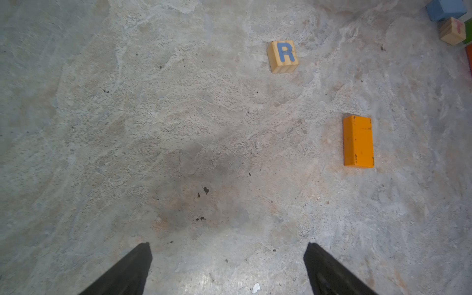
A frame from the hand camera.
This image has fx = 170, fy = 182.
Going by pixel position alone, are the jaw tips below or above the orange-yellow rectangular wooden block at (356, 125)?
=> below
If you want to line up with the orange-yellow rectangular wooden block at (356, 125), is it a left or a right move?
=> right
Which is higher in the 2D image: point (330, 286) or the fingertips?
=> the fingertips
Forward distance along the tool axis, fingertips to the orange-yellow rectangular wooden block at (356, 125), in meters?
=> 0.13
